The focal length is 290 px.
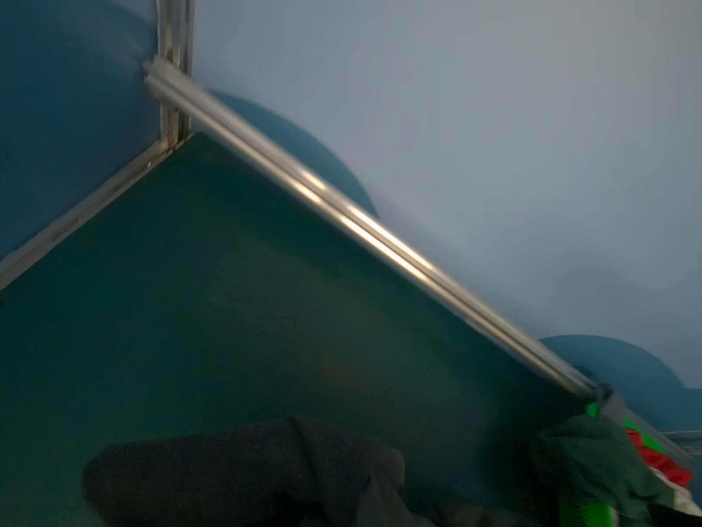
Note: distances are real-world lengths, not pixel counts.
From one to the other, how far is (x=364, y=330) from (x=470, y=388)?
23.9cm

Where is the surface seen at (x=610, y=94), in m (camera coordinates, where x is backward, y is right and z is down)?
(-0.311, 0.258, -0.157)

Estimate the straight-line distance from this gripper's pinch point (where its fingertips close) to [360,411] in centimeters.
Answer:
37.0

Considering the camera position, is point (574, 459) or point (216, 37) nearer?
point (216, 37)

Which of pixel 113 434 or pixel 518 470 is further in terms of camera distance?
pixel 518 470

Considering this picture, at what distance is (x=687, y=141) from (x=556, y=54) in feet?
0.521

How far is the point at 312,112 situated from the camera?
43.1 cm

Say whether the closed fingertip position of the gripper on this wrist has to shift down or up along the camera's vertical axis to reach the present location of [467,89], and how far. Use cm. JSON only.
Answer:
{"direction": "up", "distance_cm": 23.8}

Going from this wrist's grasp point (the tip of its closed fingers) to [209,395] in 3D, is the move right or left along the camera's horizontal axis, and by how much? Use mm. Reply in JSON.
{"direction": "left", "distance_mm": 167}

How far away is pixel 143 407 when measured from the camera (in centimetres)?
31.0

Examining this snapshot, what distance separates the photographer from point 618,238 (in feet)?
1.350

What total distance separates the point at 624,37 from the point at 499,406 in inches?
21.06

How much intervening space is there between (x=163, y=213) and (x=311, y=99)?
260 millimetres

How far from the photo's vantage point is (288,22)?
0.356 metres

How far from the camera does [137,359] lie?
12.82 inches

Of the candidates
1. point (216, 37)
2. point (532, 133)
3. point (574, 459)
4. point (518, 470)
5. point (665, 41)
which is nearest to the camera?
point (665, 41)

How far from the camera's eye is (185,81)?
0.413m

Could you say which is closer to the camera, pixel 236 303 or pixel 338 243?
pixel 236 303

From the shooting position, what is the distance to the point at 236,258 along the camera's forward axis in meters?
0.439

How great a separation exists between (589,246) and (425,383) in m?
0.311

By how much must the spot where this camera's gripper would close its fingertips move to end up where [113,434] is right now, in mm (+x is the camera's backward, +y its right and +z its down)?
(-196, -241, 111)

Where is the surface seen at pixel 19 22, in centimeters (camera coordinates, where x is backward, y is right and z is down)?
(-23.7, -27.3, -18.5)

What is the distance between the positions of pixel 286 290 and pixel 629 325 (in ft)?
1.863

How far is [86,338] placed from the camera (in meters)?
0.311

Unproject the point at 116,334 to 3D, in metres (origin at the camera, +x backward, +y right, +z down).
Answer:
(-0.326, -0.271, 0.077)

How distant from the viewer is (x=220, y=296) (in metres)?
0.403

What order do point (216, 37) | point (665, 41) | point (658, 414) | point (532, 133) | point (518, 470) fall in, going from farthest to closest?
point (658, 414) → point (518, 470) → point (216, 37) → point (532, 133) → point (665, 41)
